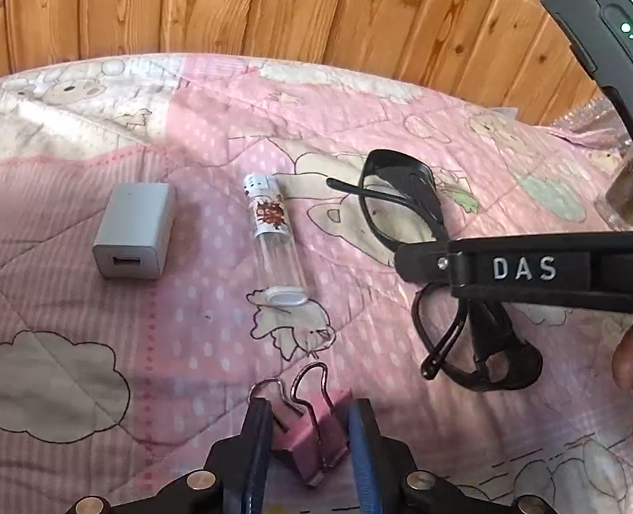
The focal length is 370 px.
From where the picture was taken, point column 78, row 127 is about 218 mm away.
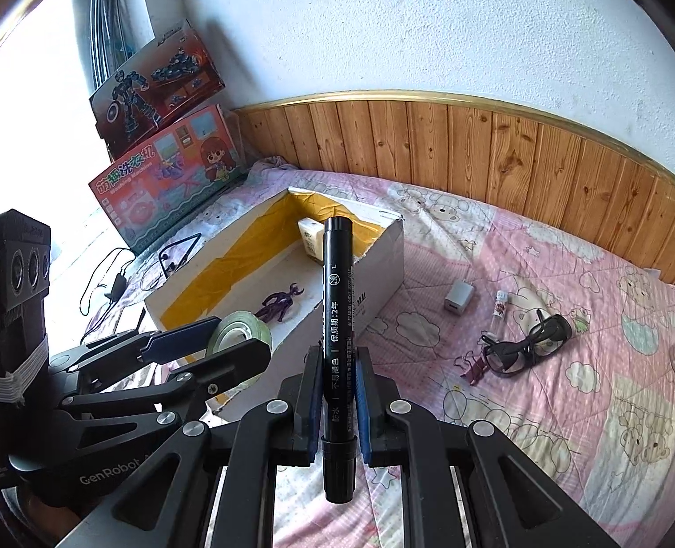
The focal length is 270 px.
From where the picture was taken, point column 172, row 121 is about 631 mm away.
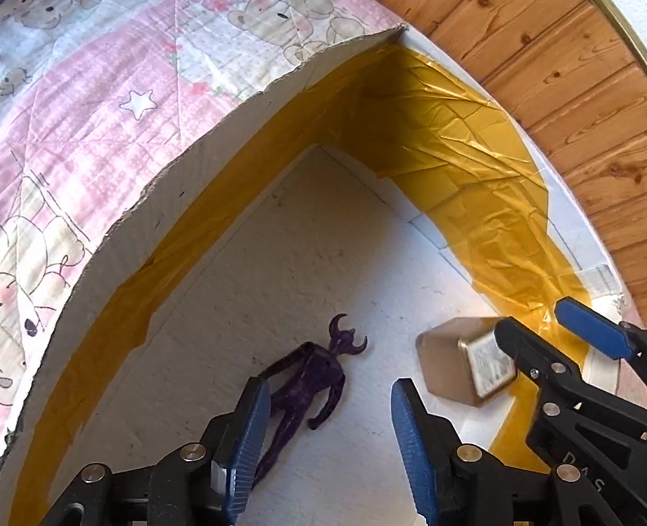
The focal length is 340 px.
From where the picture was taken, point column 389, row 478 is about 195 mm away.
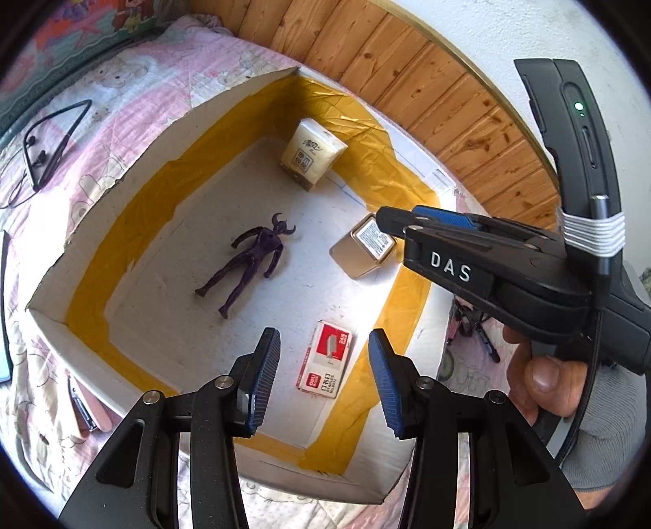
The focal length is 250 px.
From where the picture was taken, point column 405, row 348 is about 186 mm away.
